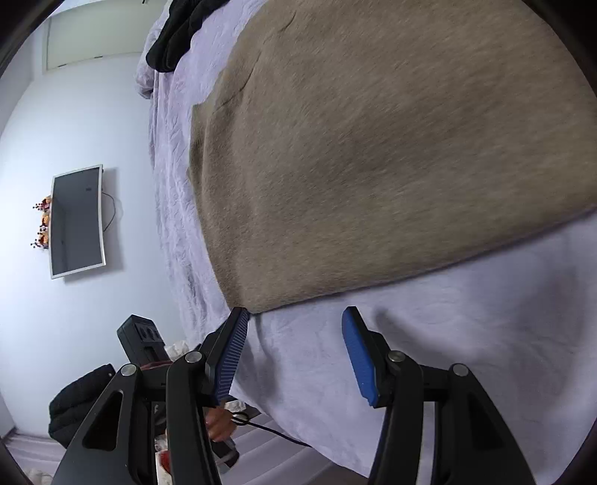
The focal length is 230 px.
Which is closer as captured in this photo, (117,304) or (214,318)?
(214,318)

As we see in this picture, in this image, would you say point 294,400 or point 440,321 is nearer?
point 440,321

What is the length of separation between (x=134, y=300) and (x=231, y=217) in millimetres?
1402

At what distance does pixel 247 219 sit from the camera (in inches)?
7.70

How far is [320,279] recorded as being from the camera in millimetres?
147

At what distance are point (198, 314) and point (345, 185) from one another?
447 mm

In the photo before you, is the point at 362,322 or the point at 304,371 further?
the point at 304,371

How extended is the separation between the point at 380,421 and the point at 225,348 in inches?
5.19

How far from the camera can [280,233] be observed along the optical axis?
0.168m

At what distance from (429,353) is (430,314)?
2.4 centimetres

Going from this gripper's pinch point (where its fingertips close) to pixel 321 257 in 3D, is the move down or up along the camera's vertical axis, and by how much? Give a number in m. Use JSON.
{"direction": "up", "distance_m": 0.034}

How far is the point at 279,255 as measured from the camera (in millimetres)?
174

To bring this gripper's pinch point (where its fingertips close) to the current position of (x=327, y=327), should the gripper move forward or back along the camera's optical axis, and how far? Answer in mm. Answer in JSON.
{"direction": "forward", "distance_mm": 32}

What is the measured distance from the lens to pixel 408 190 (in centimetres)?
9.4

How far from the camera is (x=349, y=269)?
12.8 cm

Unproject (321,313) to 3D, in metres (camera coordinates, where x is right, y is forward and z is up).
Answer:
(0.020, 0.165, -0.044)

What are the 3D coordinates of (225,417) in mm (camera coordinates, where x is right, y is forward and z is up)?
(-88, 229, -209)

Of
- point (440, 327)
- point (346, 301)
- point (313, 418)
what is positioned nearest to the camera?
point (440, 327)

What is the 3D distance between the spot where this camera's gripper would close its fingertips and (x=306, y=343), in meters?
0.065

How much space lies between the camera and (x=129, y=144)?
4.253 ft

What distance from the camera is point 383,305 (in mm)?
126

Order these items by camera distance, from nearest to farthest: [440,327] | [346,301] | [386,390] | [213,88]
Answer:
[386,390] < [440,327] < [346,301] < [213,88]

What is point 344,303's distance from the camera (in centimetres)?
14.8

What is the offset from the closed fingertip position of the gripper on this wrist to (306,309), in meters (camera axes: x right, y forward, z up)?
(0.008, 0.048, -0.008)

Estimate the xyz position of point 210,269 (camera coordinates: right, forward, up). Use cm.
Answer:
(-13.4, 34.7, -2.6)

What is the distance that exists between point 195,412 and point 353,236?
110 millimetres

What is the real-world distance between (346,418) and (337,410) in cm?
1.2
